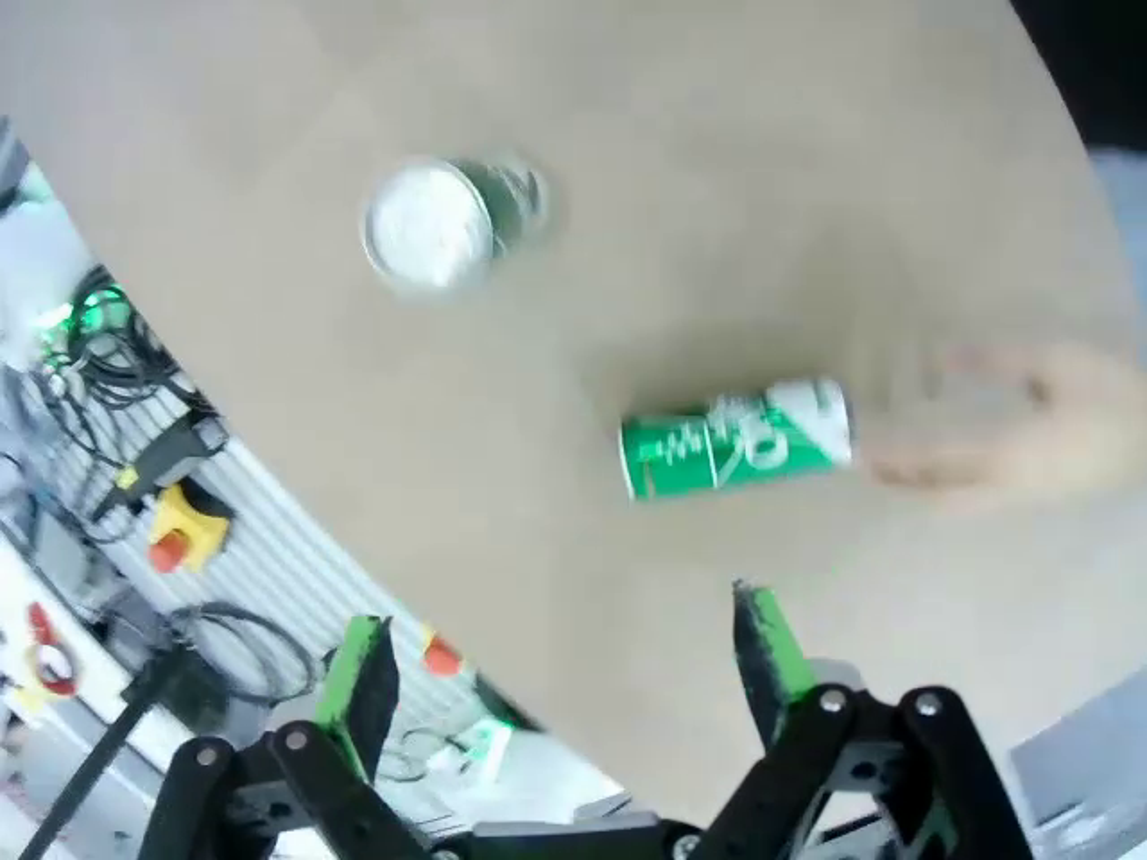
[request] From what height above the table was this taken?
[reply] 14.4 inches
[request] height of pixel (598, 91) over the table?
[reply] 0.0 inches
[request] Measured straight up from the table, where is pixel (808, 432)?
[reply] 1.8 inches
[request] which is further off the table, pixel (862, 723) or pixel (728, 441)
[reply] Pixel (862, 723)
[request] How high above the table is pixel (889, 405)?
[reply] 0.0 inches
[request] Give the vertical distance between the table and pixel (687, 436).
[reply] 1.8 inches
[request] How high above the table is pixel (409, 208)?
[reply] 5.1 inches
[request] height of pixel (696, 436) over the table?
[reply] 1.8 inches
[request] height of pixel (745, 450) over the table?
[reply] 1.9 inches
